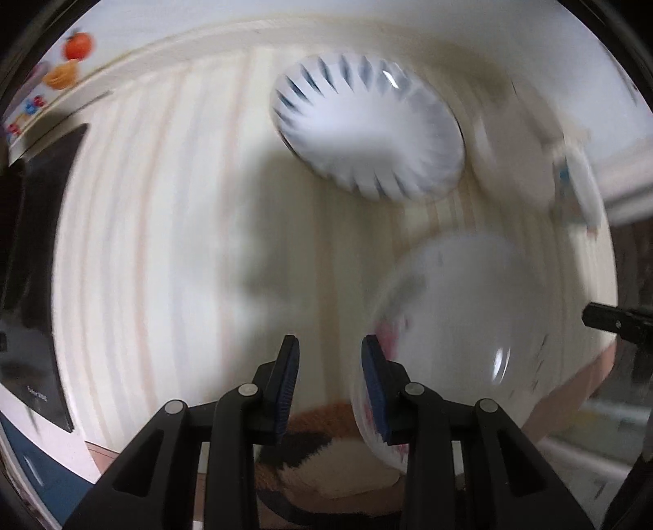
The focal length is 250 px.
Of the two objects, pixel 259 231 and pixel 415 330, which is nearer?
pixel 415 330

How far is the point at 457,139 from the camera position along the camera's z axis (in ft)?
0.73

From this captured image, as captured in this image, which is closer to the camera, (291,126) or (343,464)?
(343,464)

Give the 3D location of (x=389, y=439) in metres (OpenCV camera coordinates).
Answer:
(0.019, 0.051, 0.058)

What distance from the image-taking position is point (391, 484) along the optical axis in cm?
16.1

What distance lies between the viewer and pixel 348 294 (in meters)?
0.19

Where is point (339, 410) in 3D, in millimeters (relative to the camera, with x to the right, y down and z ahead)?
(10, 115, 172)

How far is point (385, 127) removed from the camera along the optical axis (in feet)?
0.70

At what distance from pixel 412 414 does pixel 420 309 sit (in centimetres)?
9.7

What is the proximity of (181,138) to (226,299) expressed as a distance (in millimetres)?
167

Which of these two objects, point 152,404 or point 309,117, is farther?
point 309,117

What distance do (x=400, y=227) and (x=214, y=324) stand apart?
0.17 m

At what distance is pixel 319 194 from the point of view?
0.20 m

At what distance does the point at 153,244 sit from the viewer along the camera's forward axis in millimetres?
174

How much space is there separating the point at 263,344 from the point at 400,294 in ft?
0.34

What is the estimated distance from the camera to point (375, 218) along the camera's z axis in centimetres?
19.8

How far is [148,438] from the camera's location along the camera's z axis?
1.72 inches
